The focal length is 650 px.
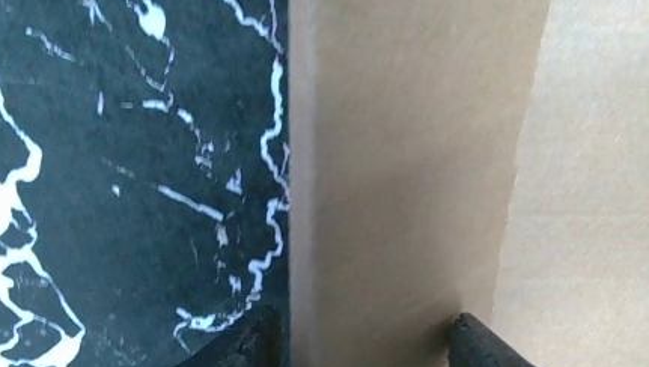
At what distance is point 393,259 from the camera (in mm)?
137

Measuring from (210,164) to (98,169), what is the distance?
2.7 centimetres

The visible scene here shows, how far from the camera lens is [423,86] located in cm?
12.8

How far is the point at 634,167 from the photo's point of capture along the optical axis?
0.521ft

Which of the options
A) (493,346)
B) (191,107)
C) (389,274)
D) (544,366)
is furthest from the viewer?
(544,366)

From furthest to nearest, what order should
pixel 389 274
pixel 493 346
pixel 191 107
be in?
1. pixel 191 107
2. pixel 389 274
3. pixel 493 346

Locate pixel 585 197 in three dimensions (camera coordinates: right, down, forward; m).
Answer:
(0.067, 0.004, 0.162)

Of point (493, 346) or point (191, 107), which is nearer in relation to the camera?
point (493, 346)

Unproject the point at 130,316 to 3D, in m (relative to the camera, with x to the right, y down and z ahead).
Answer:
(-0.053, 0.037, 0.181)

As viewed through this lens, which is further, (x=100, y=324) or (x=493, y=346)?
(x=100, y=324)

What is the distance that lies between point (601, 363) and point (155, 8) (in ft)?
0.499

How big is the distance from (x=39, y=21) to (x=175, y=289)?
73 mm

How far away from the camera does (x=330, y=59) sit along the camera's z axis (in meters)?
0.113

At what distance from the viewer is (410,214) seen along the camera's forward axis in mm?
137

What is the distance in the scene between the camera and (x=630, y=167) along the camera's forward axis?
0.159 m

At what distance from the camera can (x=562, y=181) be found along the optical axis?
16.0 cm

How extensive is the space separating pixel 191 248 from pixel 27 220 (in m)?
0.041

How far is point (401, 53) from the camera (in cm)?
12.3

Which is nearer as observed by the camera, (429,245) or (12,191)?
(429,245)

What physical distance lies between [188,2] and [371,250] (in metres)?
0.068

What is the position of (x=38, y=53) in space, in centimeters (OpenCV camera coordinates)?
(-6.4, -2.9, 15.4)

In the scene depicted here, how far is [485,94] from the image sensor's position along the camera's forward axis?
0.464 feet

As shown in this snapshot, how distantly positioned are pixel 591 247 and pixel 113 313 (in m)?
0.131
